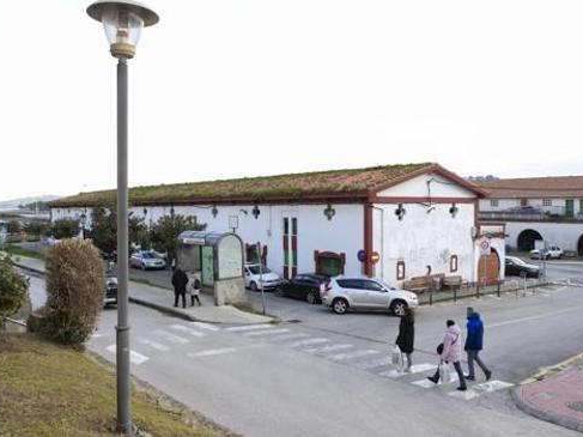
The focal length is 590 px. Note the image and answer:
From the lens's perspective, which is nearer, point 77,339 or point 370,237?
point 77,339

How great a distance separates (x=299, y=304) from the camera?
24673 mm

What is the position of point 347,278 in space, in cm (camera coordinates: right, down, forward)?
(216, 230, 2261)

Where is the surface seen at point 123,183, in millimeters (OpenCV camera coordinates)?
(-1795, -371, 6229)

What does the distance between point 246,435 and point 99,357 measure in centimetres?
544

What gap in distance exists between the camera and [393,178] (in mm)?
27176

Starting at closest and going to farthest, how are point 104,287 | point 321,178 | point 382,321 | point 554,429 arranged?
point 554,429 < point 104,287 < point 382,321 < point 321,178

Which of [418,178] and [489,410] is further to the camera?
[418,178]

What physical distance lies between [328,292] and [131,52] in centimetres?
1732

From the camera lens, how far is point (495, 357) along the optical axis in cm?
1502

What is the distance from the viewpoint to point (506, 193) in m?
65.9

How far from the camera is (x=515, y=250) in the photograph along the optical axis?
186 ft

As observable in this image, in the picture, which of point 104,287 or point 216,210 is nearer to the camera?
point 104,287

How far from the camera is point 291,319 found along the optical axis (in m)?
21.0

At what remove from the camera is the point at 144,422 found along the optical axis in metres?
7.26

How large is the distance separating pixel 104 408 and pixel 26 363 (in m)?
2.34

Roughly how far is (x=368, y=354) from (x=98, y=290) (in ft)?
23.0

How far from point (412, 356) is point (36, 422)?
10667mm

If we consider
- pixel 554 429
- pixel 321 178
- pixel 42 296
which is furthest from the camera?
pixel 321 178

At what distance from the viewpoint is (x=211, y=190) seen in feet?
127

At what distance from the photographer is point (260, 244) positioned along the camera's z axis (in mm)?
32872

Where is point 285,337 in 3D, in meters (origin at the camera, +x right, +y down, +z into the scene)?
(-0.18, 3.51, 17.34)

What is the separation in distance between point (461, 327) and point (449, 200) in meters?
11.6
